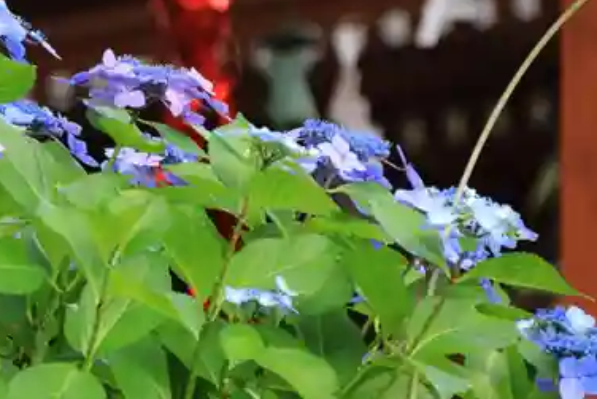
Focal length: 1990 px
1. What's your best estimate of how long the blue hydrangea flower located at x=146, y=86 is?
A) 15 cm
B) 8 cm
A) 15 cm
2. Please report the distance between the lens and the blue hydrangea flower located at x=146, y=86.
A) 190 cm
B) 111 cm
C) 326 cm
A) 190 cm
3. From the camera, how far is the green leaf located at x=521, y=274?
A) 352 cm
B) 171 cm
B) 171 cm
